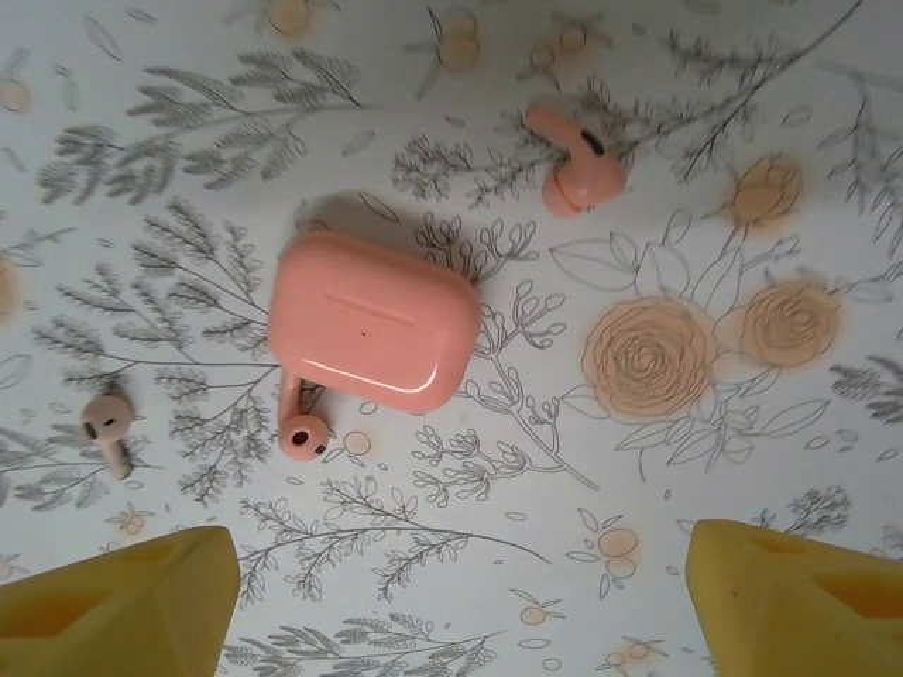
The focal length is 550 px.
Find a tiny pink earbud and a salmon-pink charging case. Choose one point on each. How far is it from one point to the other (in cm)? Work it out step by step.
Tiny pink earbud: at (590, 177), depth ≈ 14.1 cm
Salmon-pink charging case: at (374, 323), depth ≈ 15.1 cm
Gap in the image plane ≈ 6.8 cm
Depth gap = 15.1 − 14.1 = 1.0 cm
Straight-line distance = √(gap in the image plane² + depth gap²) = √(6.8² + 1.0²) = 6.9 cm
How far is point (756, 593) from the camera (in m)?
0.074
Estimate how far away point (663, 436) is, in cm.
17.4
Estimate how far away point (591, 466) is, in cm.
17.9
